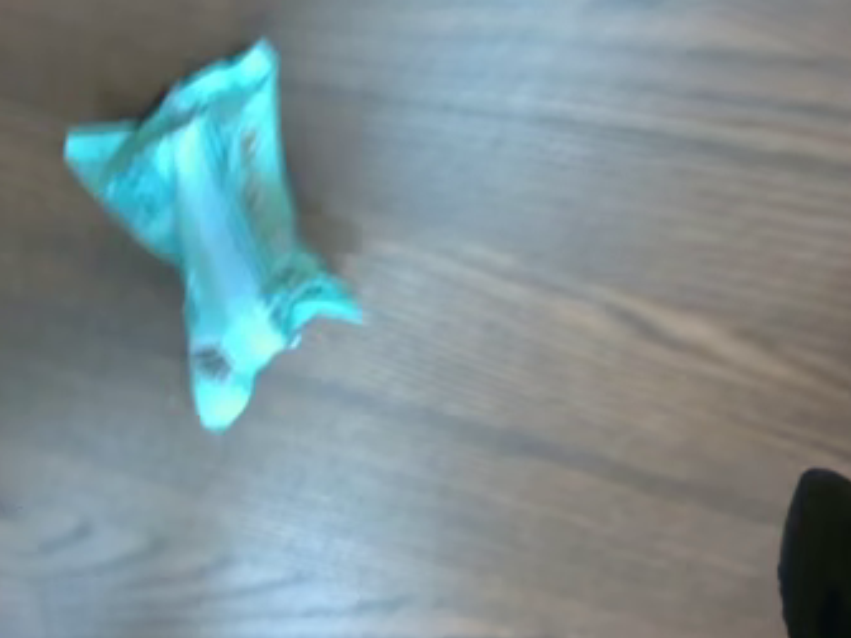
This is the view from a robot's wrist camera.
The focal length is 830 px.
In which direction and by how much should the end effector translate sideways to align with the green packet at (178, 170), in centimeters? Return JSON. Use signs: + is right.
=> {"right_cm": -6.4}
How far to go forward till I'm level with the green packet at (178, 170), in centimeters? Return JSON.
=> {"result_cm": 19.2}
